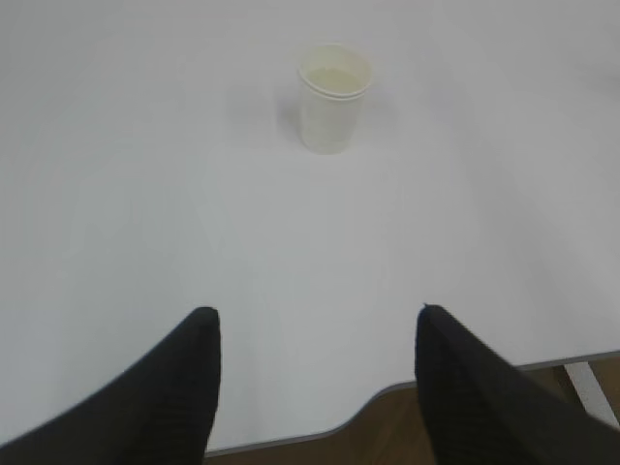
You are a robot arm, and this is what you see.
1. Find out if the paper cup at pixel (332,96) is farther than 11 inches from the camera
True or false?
True.
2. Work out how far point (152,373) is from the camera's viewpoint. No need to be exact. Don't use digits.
Four inches.
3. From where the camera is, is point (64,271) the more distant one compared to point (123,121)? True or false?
False.
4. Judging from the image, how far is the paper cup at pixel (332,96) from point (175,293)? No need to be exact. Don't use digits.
Eight inches.
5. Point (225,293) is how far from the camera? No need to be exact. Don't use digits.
Fifteen inches.
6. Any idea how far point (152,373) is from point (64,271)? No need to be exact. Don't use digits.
Thirteen inches.
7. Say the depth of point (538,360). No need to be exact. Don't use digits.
Fourteen inches.
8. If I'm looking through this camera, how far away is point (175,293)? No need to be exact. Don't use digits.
Fifteen inches.
